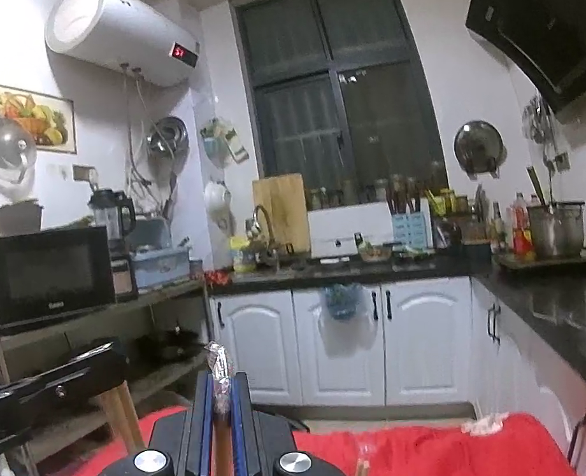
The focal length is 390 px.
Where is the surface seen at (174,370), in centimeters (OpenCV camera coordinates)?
(-50.3, 57.0, 156.9)

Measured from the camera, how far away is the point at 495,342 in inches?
45.79

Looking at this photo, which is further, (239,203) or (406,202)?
(239,203)

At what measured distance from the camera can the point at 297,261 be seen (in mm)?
2304

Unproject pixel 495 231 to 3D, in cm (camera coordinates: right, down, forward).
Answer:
(106.3, -6.5, 185.5)

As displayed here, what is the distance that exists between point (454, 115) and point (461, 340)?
1246mm

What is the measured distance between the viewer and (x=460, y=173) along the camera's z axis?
205.9cm

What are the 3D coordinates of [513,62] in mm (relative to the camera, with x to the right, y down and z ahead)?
(1314, -1039, 1850)

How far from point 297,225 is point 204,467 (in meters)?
2.25

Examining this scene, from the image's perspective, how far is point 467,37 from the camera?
199.4cm

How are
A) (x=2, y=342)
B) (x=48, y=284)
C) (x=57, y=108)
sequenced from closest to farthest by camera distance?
(x=2, y=342) → (x=48, y=284) → (x=57, y=108)

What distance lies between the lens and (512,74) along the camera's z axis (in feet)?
6.23

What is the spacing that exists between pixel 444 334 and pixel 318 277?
2.052 feet

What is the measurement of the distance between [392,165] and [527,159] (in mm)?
837

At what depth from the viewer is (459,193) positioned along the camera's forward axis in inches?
80.97

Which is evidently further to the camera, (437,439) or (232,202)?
(232,202)

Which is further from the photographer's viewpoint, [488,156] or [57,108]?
[488,156]

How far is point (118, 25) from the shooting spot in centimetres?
145.9

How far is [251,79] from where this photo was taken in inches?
99.61

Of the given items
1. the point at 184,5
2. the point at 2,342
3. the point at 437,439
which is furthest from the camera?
the point at 184,5

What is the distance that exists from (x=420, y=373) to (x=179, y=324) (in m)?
1.22

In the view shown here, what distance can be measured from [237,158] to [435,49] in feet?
4.72

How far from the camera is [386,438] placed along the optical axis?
59.2 cm
